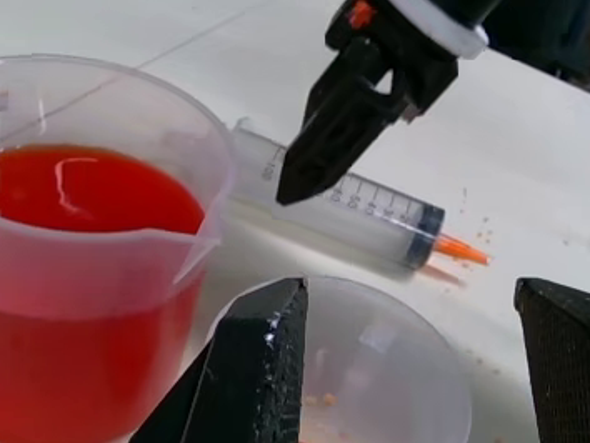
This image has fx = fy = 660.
1. From the camera, how far is the spot at 70,142? In cm, please.
Somewhere near 25.1 cm.
2. Give me the depth of the spot at 400,337. In cm, please.
Roughly 21.4 cm from the viewpoint.
3. i need the depth for the spot at 379,80
In cm, please.
28.6 cm, roughly.
4. Checking: how far is the spot at 517,265 from my camera right now? In cm, please.
42.4 cm.
5. How big is the depth gap between the spot at 577,237 and the spot at 332,119? In cm, please.
My estimate is 18.7 cm.
6. If you stretched a string from the spot at 577,237 straight to the spot at 332,119, how long would it be? In cm, please.
Straight line: 27.4 cm.
7. Taking depth into account, what's the distance between the spot at 70,142 and the spot at 379,80? In cm, please.
Straight line: 12.8 cm.
8. What distance separates the spot at 517,265 from the spot at 400,337? In cm, please.
It's about 23.8 cm.
